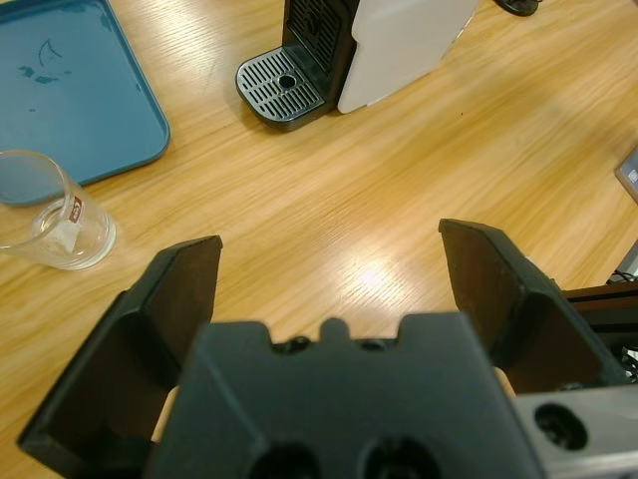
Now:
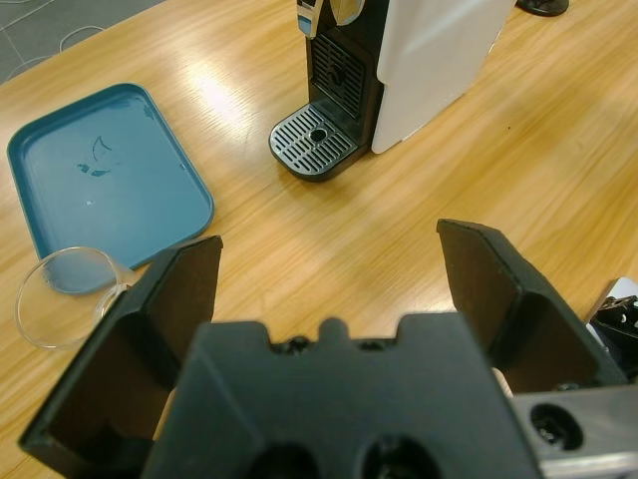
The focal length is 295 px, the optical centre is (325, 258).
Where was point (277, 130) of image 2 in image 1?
[246, 67]
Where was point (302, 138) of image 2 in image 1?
[270, 81]
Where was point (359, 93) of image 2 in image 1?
[332, 46]
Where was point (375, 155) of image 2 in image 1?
[340, 114]
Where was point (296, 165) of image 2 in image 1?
[261, 108]
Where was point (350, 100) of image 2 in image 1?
[323, 52]
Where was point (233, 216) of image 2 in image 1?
[190, 148]
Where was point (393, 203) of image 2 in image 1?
[350, 164]
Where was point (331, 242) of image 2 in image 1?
[287, 192]
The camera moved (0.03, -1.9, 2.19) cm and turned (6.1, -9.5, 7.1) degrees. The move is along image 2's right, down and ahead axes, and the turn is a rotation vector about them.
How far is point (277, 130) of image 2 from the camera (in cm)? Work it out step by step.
Same point in image 1: (246, 67)
Lens distortion: small
With the camera's turn undone = (246, 67) rotated by (-6.1, 9.5, -7.1) degrees = (281, 121)
Parallax in y = 121 − 130 = -9 px, too small to triangulate
Estimated depth ≈ 32.8 cm
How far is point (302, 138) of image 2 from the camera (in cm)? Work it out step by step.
Same point in image 1: (270, 81)
Lens distortion: small
With the camera's turn undone = (270, 81) rotated by (-6.1, 9.5, -7.1) degrees = (303, 129)
Parallax in y = 129 − 138 = -9 px, too small to triangulate
Estimated depth ≈ 32.5 cm
